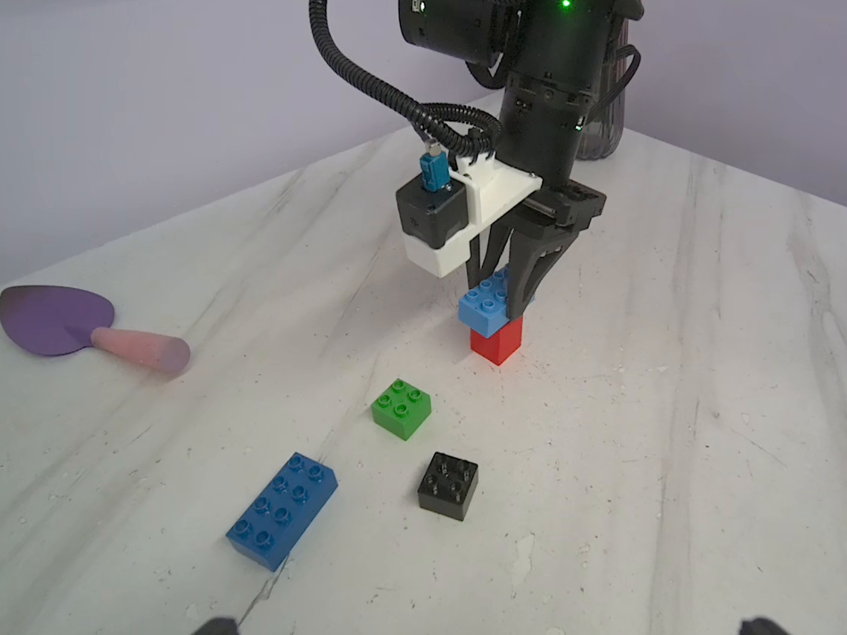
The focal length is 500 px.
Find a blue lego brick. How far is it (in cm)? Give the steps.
Position in the image: (271, 525)
Edge pixels: (261, 492), (307, 526)
Size in pixels = √((307 - 261)² + (526 - 492)²) = 57 px
Physical size ≈ 3.6 cm
Depth = focal length × physical size / size in pixels = 500 × 3.6 / 57 = 31.6 cm
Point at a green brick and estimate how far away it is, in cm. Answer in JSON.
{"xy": [400, 411], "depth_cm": 37.4}
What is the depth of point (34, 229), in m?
0.51
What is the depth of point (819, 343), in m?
0.47
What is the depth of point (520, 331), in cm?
43.7
